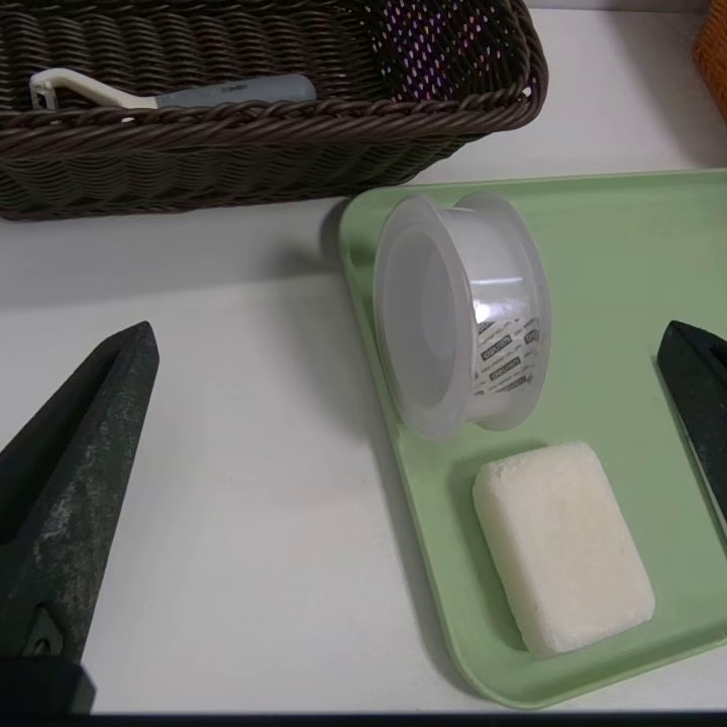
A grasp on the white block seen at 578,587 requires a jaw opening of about 6 centimeters.
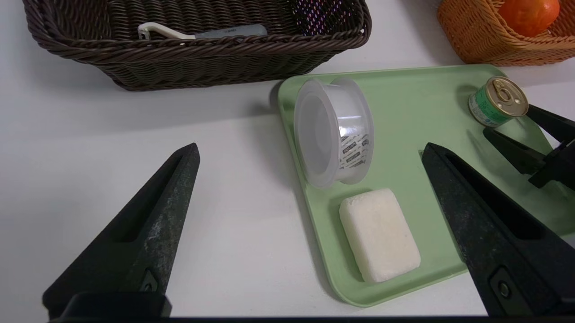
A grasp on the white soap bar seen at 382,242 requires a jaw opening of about 6 centimeters.
